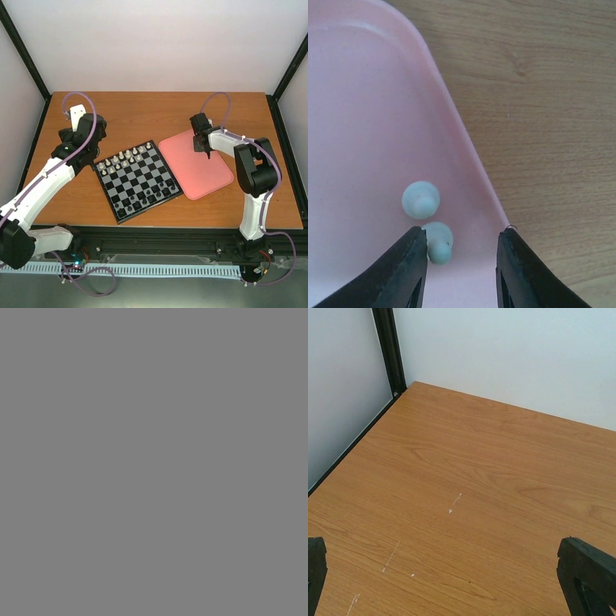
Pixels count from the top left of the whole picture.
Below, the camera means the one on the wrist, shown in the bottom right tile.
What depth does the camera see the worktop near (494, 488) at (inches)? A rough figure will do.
16

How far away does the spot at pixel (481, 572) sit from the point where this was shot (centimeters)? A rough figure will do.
33

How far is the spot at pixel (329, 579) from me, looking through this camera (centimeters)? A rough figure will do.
32

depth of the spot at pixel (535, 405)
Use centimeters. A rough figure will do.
53

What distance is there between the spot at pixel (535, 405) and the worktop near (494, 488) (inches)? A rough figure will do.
9

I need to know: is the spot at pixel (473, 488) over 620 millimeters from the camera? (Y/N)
N.

